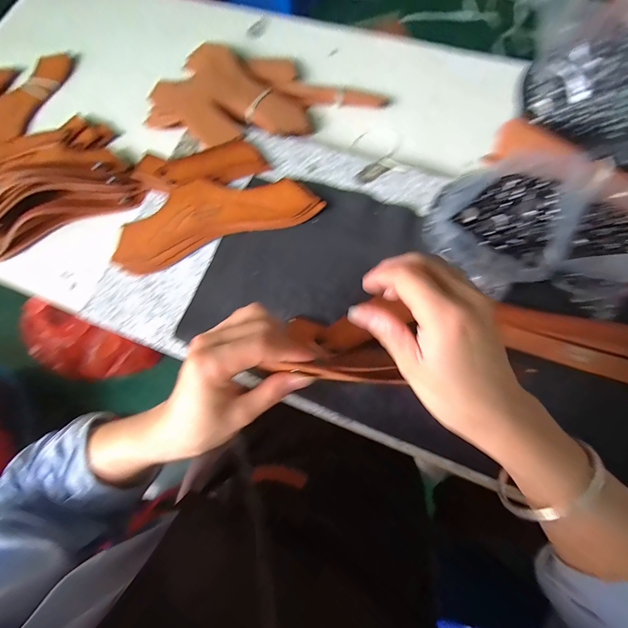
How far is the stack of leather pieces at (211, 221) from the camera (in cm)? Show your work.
Edge pixels: (113, 263), (316, 195)
True size ~ 25.1 cm
Apparent size = sqrt((316 - 113)**2 + (263 - 195)**2) = 214 px
Focal length ~ 310 px
Distance from the camera = focal length * true size / apparent size = 310 * 25.1 / 214 = 36.4 cm
